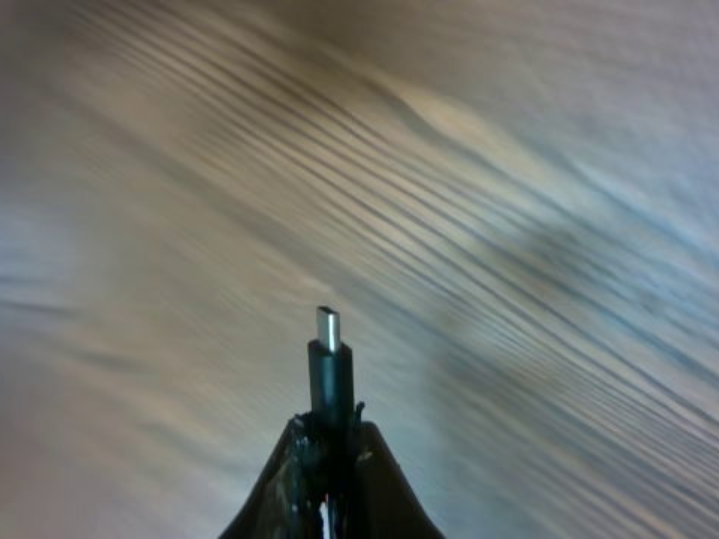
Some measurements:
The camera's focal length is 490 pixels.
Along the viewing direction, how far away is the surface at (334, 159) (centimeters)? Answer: It's roughly 19.6 centimeters from the lens.
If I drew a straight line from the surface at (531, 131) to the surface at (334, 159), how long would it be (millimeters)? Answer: Roughly 75 millimeters in a straight line.
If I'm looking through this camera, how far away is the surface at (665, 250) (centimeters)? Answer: That's 15.5 centimeters.
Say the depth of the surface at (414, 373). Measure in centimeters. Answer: Depth: 18.1 centimeters.
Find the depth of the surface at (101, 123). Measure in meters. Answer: The depth is 0.244 meters.
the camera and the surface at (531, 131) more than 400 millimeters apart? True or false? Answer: False.
